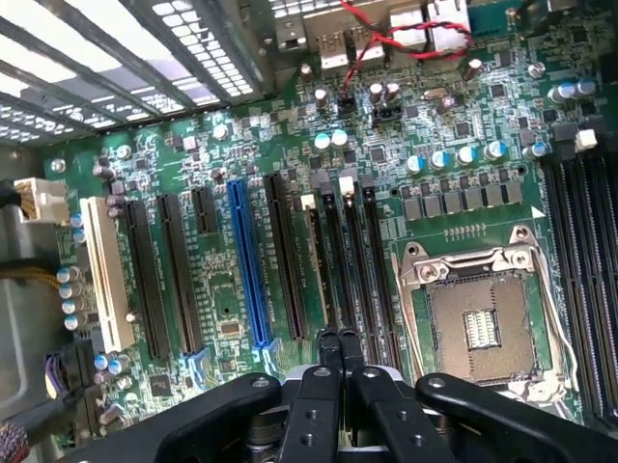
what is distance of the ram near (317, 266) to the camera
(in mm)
205 mm

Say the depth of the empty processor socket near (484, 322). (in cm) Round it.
20 cm

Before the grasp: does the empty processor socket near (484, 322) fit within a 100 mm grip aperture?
yes

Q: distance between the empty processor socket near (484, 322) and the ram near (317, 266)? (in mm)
93 mm

